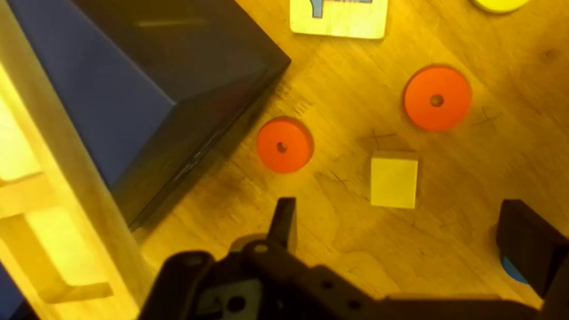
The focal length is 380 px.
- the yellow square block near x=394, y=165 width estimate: 2.7 cm
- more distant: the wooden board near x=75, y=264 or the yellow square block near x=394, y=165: The yellow square block
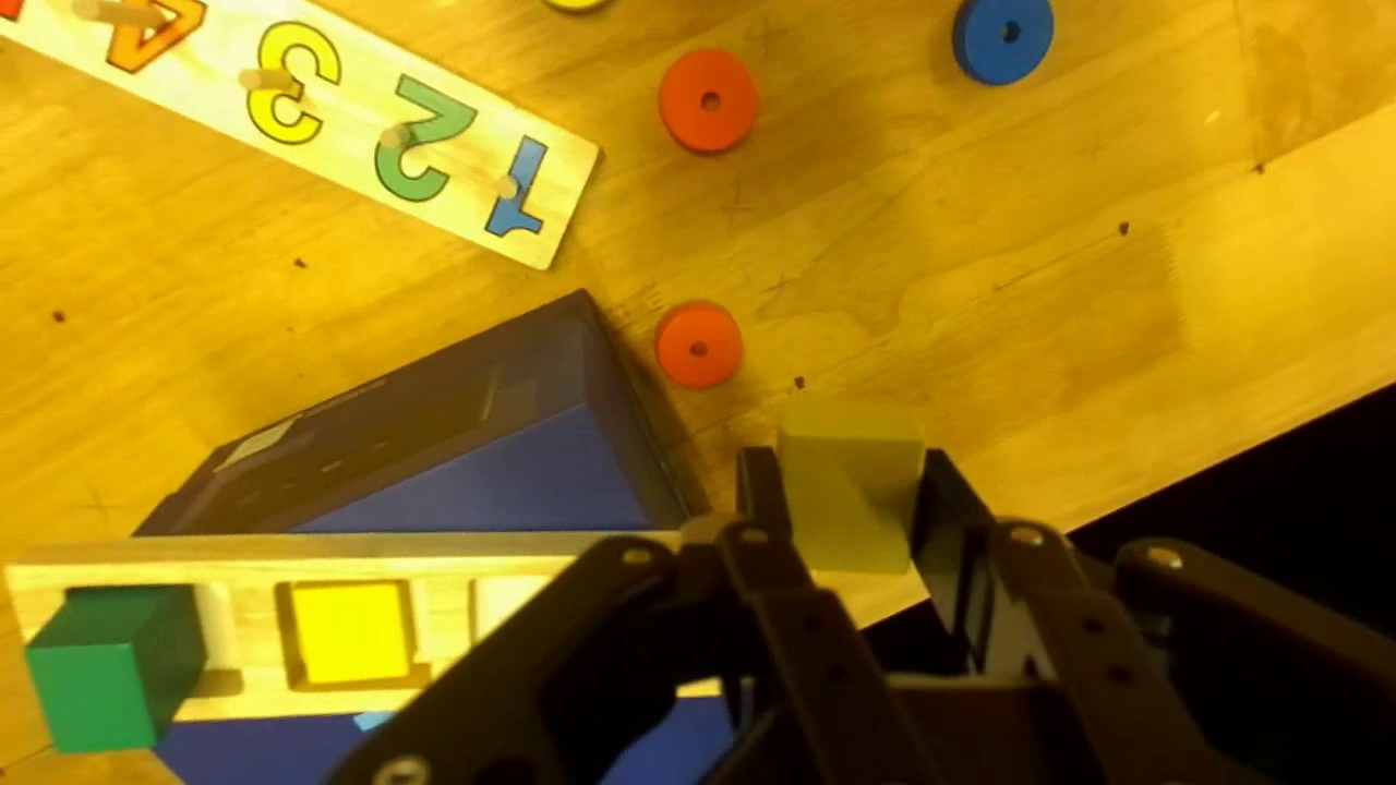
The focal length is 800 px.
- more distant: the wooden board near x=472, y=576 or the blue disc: The blue disc
